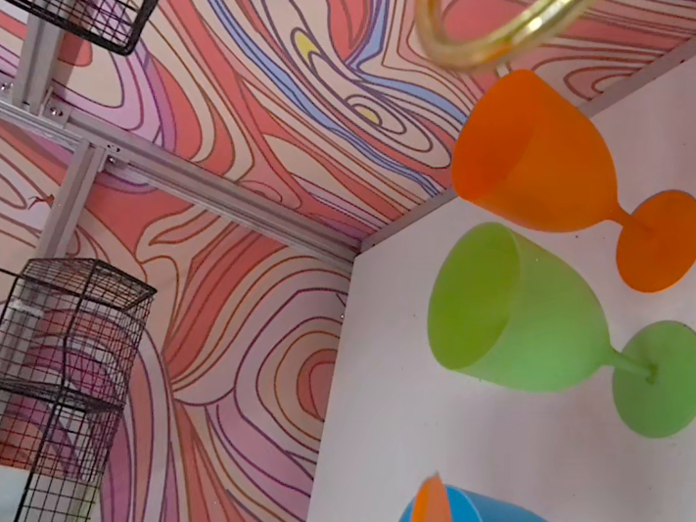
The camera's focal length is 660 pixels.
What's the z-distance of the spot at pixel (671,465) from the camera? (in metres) 0.41
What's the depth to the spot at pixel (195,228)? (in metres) 0.91
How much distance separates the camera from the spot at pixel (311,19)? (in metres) 0.64
